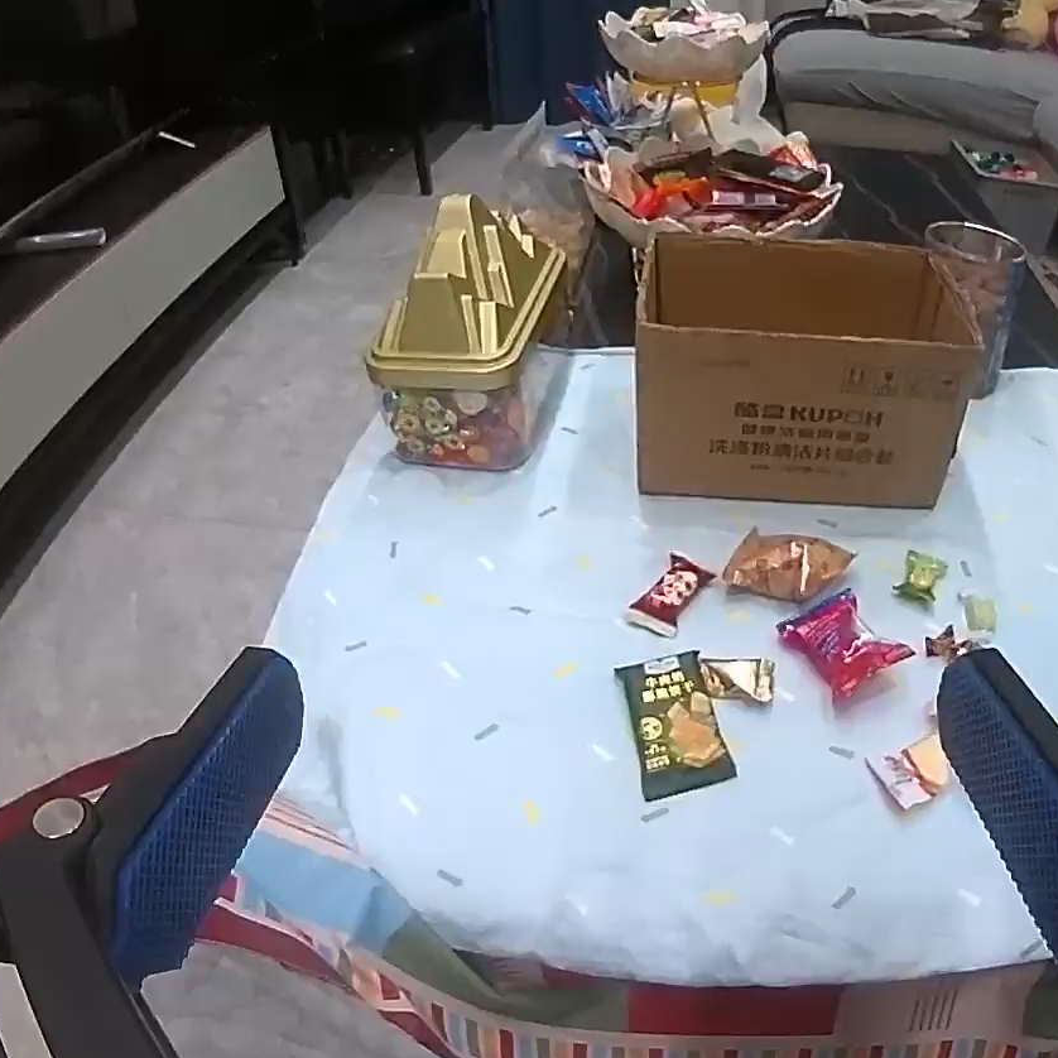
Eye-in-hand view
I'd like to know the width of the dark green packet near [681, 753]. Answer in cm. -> Around 4.7 centimetres
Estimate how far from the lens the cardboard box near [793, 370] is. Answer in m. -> Around 0.495 metres
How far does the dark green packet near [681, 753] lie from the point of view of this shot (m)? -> Around 0.408 metres
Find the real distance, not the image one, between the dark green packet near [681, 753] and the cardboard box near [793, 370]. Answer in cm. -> Around 24.9 centimetres
